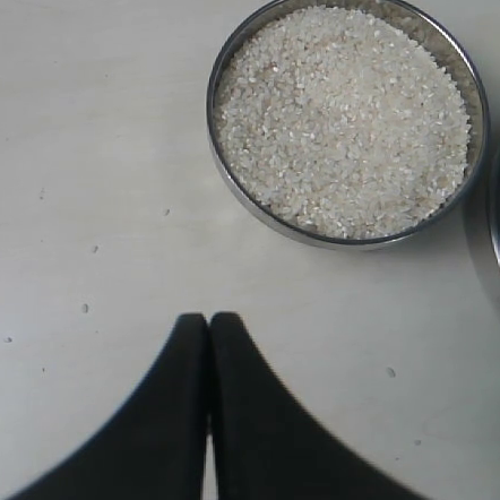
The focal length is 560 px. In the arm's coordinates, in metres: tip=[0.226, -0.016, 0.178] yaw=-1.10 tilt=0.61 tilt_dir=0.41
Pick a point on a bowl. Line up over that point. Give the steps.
Bowl: pixel (230, 178)
Where the gripper would land: (187, 352)
Gap right in the image: about 0.018 m
Gap up in the image: about 0.079 m
Image right, in the arm's axes = (cos(yaw), sin(yaw)) = (cos(-1.10), sin(-1.10)) = (0.454, -0.891)
Image up, in the arm's axes = (-sin(yaw), cos(yaw)) = (0.891, 0.454)
Move = gap right * image right + gap up * image up = 0.018 * (0.454, -0.891) + 0.079 * (0.891, 0.454) = (0.079, 0.020) m
Goal = tip + move = (0.226, -0.016) + (0.079, 0.020) = (0.305, 0.004) m
Distance to move = sqrt(0.079^2 + 0.020^2) = 0.081 m
Lined up before moving (within 0.02 m)? 0.081 >= 0.02, so no
